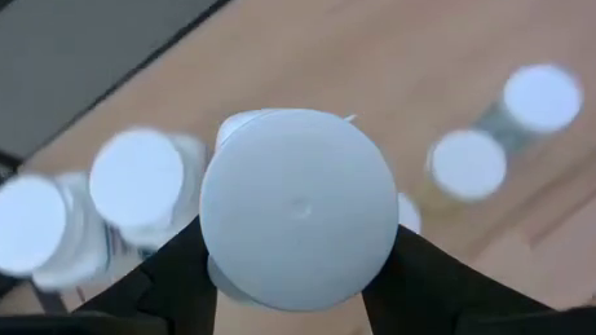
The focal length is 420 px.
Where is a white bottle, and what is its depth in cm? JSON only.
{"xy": [538, 106], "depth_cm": 15.7}
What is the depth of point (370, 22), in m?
0.240
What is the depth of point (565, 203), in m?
0.199
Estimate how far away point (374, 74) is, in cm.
23.2
